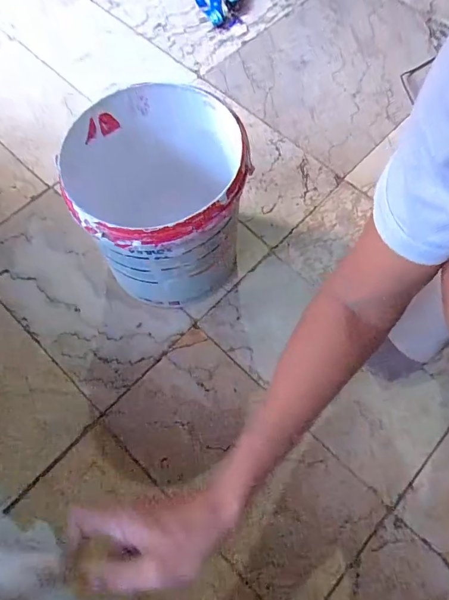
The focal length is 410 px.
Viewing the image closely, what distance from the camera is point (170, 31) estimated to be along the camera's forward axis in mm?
724

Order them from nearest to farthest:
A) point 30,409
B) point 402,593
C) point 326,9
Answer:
point 402,593, point 30,409, point 326,9

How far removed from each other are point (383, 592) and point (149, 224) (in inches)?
19.71

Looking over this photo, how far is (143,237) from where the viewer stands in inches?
14.01

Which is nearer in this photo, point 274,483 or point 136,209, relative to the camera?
point 274,483

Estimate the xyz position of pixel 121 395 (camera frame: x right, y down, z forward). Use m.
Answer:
(-0.123, 0.114, 0.488)

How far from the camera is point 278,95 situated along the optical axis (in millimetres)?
682

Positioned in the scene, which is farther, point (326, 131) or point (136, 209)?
point (326, 131)

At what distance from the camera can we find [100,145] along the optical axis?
0.442 meters

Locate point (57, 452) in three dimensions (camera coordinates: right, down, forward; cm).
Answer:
(-19.1, 17.5, 46.7)

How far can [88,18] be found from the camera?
750mm

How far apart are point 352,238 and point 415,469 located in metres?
0.298

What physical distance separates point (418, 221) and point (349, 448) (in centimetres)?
31.3

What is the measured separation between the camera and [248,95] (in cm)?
66.1

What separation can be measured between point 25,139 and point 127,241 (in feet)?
1.312

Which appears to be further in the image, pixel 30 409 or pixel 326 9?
pixel 326 9

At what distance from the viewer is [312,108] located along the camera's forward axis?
66.1 centimetres

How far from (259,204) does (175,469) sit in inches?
14.38

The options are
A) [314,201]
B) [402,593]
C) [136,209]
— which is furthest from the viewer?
[314,201]

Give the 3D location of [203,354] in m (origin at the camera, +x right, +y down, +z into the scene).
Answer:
(-0.025, 0.067, 0.505)

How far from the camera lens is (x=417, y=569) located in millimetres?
422

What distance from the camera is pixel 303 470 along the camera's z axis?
17.94 inches

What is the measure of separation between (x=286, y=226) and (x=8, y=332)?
39.4cm
